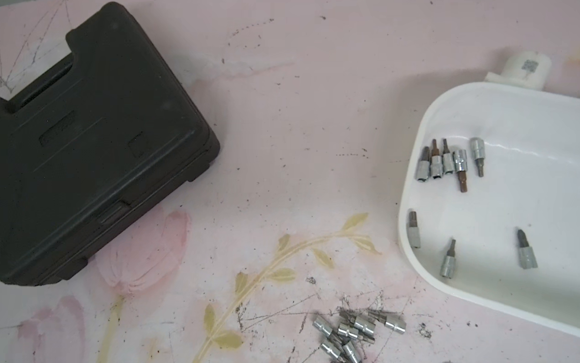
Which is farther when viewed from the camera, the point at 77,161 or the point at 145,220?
the point at 145,220

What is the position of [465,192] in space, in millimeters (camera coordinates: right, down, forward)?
(166, 10, 288)

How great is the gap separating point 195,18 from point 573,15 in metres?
0.424

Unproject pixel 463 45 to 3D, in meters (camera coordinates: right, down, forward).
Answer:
(0.187, -0.134, 0.343)

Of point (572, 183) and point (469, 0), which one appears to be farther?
point (469, 0)

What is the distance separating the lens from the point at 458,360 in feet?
0.840

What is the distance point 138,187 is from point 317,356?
0.222 meters

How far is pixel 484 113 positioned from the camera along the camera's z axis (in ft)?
0.916

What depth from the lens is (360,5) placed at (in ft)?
1.238

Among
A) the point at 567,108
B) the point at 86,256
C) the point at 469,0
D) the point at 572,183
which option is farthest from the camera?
the point at 469,0

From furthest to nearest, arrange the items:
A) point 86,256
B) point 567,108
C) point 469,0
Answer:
point 469,0, point 86,256, point 567,108

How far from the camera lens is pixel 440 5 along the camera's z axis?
36.2 centimetres

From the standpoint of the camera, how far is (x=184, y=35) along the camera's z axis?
1.320 feet

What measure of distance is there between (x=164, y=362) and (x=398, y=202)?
275mm

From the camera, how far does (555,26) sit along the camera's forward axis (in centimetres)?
33.4

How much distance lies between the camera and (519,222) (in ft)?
0.913

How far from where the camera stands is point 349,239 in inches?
11.81

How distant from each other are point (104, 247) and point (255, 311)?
7.15 inches

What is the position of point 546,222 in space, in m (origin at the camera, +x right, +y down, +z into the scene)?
(0.234, 0.036, 0.275)

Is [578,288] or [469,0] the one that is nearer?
[578,288]

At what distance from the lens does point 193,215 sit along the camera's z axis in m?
0.331

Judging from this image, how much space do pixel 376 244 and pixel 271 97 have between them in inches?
7.54

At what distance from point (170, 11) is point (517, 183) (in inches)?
17.29
